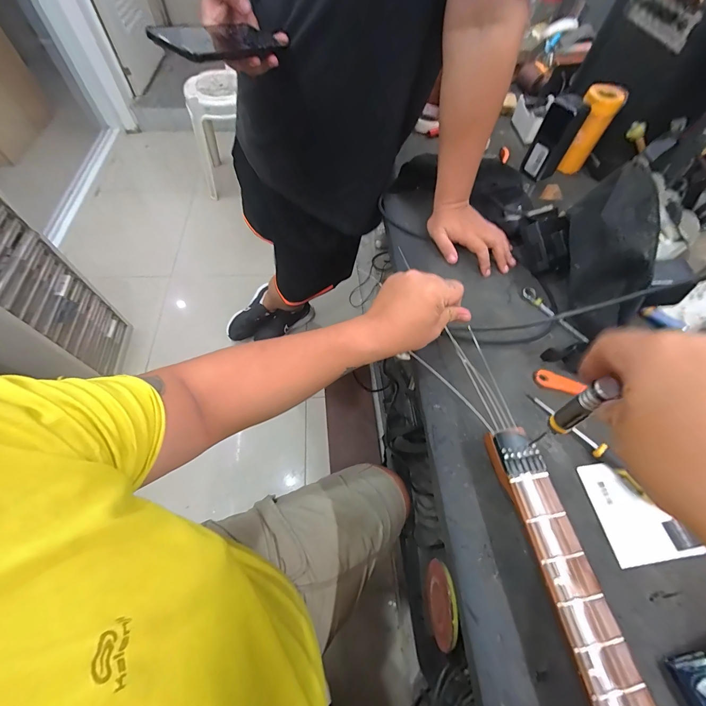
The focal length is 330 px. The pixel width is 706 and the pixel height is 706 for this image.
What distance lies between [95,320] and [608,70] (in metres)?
1.537

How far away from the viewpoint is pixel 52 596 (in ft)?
0.536

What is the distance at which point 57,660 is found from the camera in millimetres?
151

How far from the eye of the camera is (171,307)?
1520 mm

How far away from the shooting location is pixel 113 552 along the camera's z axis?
199mm

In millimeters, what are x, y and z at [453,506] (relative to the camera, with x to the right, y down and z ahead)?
(114, 174, 371)

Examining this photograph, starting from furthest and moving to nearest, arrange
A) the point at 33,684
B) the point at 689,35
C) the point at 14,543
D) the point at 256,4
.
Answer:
the point at 689,35
the point at 256,4
the point at 14,543
the point at 33,684

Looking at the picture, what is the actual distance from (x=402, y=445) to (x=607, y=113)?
0.746 meters

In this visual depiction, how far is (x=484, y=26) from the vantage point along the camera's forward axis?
0.373 m

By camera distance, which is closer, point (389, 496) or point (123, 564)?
point (123, 564)

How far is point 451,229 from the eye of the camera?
1.770 feet

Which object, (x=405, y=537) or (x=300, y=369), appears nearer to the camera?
(x=300, y=369)

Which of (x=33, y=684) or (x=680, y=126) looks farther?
(x=680, y=126)

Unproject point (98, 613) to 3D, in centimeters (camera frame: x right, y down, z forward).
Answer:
(-13.5, 13.8, 17.4)

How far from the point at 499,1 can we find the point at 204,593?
2.053 ft

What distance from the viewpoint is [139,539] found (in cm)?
22.0

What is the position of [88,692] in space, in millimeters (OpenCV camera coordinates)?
(-124, 160, 154)

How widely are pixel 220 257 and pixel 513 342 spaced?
5.447 ft

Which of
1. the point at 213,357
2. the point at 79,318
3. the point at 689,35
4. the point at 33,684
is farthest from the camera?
the point at 79,318

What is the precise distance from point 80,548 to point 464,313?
40.8 cm

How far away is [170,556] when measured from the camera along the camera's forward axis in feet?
0.756

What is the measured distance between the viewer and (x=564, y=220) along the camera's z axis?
0.529 m

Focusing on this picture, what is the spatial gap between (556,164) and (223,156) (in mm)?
1898
